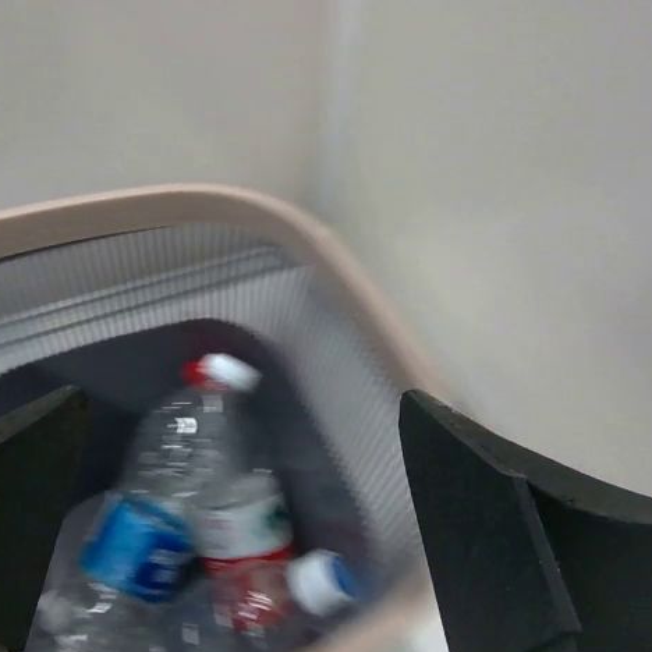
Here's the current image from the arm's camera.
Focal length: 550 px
Along the camera's viewing axis, the bin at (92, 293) is 33.1 cm out.
I need to move sideways to line up with the bin, and the move is 9.8 cm left.
